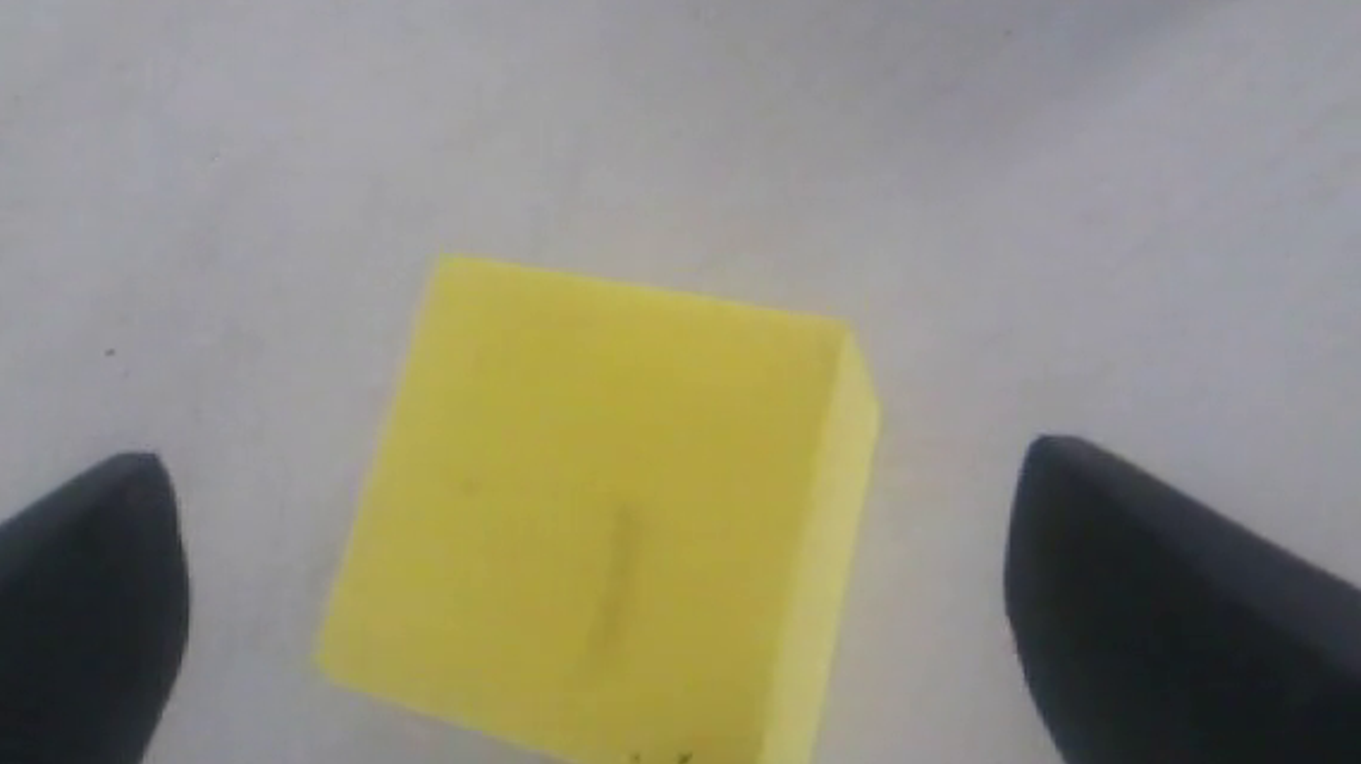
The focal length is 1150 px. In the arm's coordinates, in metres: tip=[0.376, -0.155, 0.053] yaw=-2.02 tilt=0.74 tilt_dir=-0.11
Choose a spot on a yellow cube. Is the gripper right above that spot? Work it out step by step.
Yellow cube: pixel (600, 552)
Where the gripper would land: (622, 583)
Error right in the image ≈ -0.003 m
Error up in the image ≈ 0.004 m
Image right, in the arm's axes = (cos(yaw), sin(yaw)) = (cos(-2.02), sin(-2.02)) = (-0.434, -0.901)
Image up, in the arm's axes = (-sin(yaw), cos(yaw)) = (0.901, -0.434)
Move = error right · image right + error up · image up = -0.003 · (-0.434, -0.901) + 0.004 · (0.901, -0.434) = (0.005, 0.001) m
Target = tip + move = (0.376, -0.155) + (0.005, 0.001) = (0.381, -0.154) m
Distance to move = √(0.005² + 0.001²) = 0.005 m
Lined up (within 0.02 m)? 0.005 < 0.02, so yes
